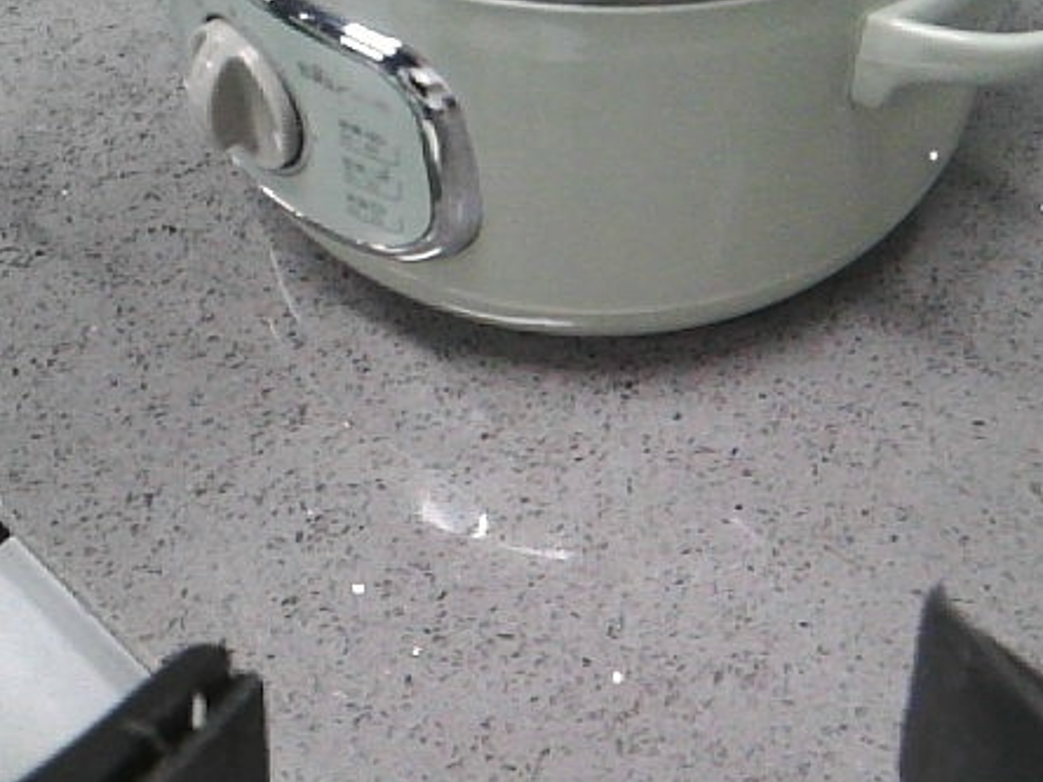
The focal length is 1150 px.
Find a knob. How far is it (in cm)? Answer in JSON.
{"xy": [243, 106], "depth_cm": 29.0}
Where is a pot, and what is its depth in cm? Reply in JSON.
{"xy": [541, 137], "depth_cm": 26.7}
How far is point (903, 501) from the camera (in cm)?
32.9
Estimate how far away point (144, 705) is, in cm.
9.8
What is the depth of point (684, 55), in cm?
25.2
